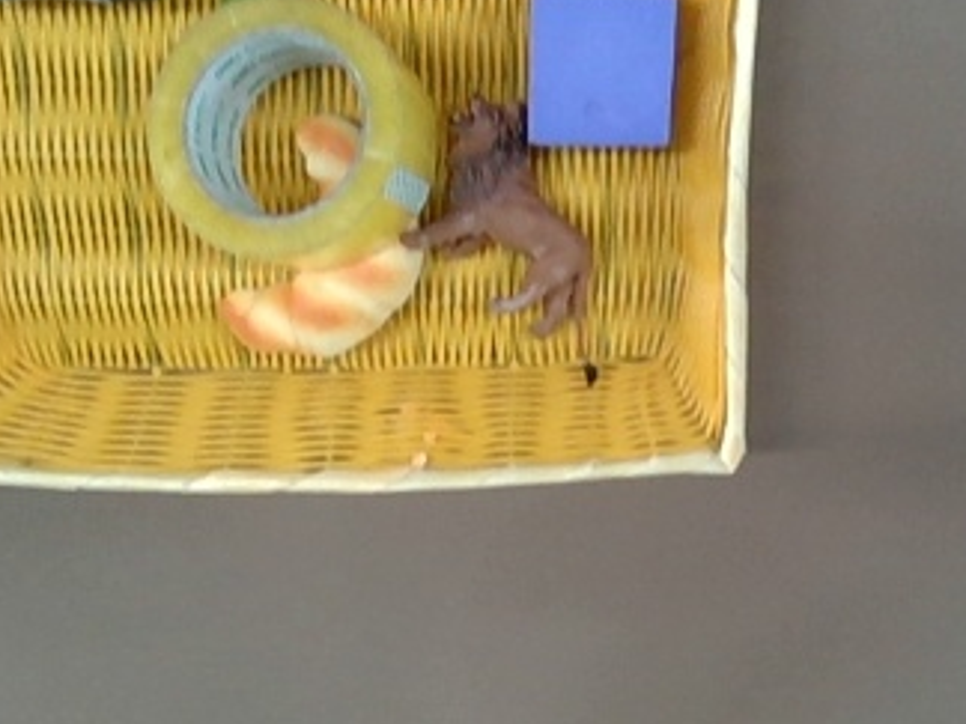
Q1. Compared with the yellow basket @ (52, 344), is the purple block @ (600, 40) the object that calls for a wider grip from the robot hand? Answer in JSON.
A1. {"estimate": "no"}

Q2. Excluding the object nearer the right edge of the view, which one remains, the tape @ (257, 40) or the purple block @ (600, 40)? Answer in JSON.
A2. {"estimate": "the tape"}

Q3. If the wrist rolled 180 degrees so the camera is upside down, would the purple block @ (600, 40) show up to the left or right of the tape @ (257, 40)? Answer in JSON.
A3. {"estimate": "left"}

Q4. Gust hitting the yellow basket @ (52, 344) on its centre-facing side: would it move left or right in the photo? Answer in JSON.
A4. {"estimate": "left"}

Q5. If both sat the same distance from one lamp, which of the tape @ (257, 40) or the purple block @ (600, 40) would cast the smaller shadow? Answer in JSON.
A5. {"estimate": "the purple block"}

